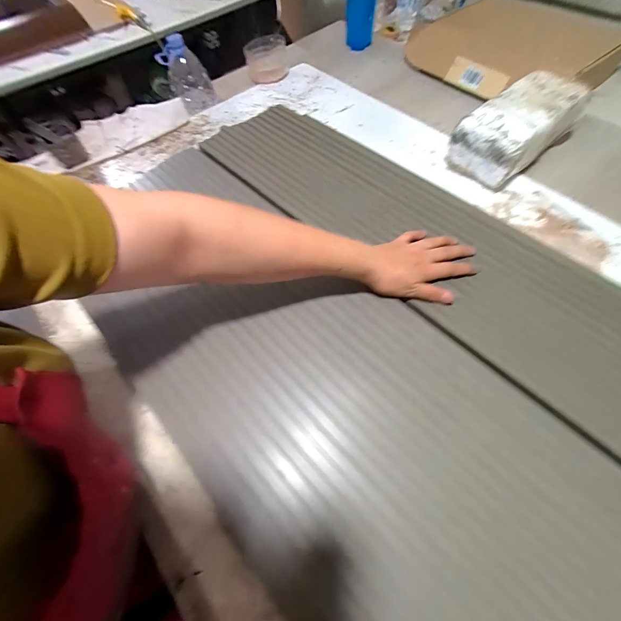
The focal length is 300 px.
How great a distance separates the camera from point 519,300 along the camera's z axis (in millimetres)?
394

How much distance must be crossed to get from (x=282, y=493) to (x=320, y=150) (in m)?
0.55

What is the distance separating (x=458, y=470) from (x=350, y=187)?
43.0 cm

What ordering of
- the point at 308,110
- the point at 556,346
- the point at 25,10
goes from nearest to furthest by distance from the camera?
the point at 556,346 → the point at 308,110 → the point at 25,10

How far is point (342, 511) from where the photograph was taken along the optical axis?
0.28m

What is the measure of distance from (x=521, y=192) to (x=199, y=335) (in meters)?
0.62

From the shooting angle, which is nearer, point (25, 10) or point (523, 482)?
point (523, 482)

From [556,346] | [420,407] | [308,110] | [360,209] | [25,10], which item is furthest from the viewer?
[25,10]

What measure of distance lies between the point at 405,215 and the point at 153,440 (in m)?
0.47

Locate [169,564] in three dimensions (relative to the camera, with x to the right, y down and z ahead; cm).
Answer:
(-14.9, 26.7, 30.9)

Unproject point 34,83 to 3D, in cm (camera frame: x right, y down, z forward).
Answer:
(-109.6, -90.2, 118.4)

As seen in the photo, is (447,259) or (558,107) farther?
(558,107)

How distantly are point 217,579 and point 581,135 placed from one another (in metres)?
0.95

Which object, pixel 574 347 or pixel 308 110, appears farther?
pixel 308 110

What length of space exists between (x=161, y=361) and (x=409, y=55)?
41.66 inches

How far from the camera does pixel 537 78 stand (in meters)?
0.54

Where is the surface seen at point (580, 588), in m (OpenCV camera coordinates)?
(0.227, 0.234, 0.252)

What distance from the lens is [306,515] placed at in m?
0.28

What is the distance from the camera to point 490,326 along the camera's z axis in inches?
14.61

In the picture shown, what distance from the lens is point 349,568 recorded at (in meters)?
0.26

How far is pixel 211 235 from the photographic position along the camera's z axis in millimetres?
251

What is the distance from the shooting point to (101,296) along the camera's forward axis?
15.56 inches

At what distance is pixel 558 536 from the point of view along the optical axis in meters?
0.27
